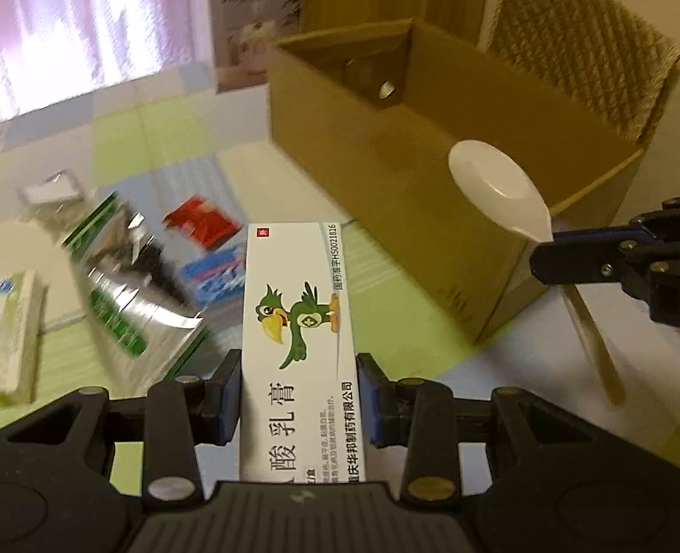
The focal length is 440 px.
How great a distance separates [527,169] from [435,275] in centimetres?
21.8

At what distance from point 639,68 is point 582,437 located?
32.30 inches

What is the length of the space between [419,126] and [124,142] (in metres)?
0.384

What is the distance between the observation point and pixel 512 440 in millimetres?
75

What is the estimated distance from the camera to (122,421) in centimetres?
8.6

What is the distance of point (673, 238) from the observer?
0.514 feet

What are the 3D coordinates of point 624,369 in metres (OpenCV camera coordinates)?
(0.255, 0.085, 0.331)

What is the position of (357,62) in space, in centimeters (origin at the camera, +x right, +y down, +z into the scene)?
(2.5, -25.9, 49.7)

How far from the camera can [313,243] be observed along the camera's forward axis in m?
0.173

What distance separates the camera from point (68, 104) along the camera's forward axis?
56.2 cm

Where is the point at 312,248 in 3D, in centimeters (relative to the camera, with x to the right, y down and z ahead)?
(-1.1, -1.1, 17.1)

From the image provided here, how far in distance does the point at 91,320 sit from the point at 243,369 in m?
0.227

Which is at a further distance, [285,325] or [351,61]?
[351,61]

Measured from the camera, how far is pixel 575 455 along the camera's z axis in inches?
2.58

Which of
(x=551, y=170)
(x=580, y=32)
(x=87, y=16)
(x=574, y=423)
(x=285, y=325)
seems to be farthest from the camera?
(x=87, y=16)

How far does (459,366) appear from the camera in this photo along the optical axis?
0.332 meters

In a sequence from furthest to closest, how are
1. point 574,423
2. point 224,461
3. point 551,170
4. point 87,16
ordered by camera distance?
point 87,16 → point 551,170 → point 224,461 → point 574,423

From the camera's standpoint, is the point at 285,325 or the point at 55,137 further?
the point at 55,137

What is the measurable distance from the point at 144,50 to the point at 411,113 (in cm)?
116.8

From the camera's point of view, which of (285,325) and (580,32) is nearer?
(285,325)

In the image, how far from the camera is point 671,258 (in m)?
0.127

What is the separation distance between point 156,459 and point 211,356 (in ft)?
0.862

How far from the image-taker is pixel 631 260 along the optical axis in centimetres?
14.1
